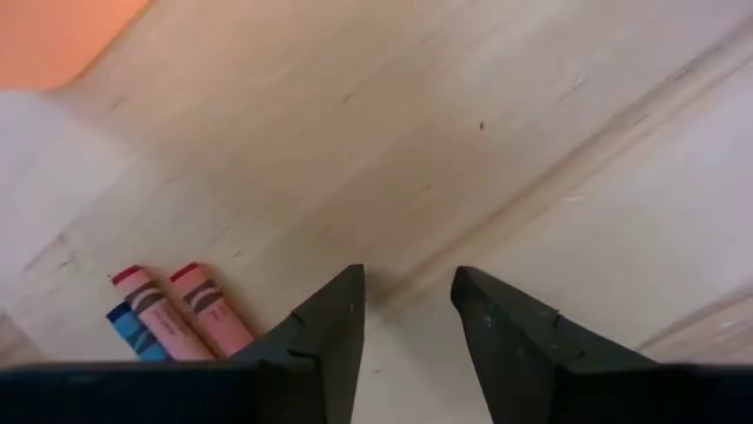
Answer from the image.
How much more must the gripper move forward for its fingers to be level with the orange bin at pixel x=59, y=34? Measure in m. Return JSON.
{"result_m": 0.020}
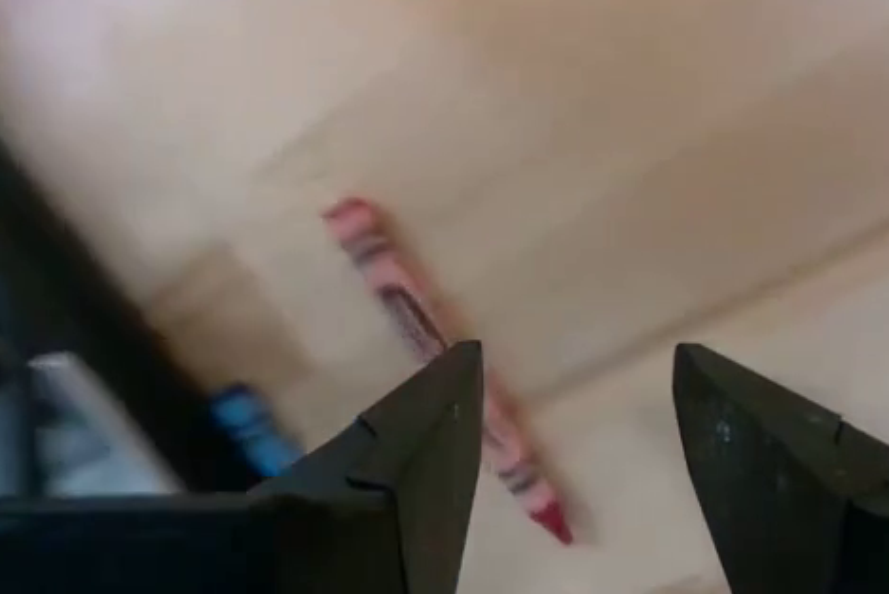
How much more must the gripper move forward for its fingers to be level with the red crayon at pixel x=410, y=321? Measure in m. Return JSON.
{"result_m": 0.028}
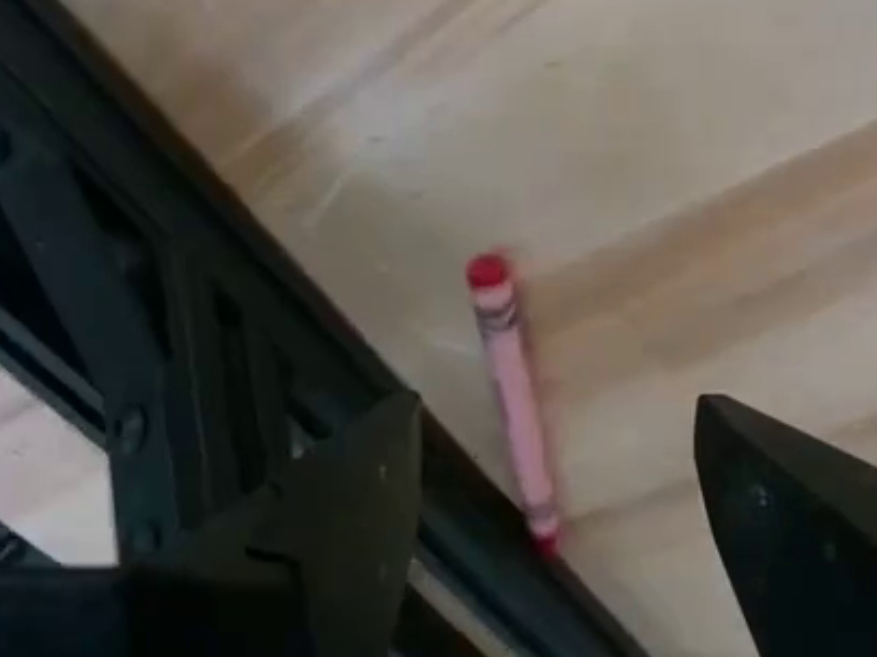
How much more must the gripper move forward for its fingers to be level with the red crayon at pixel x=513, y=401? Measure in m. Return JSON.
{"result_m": 0.047}
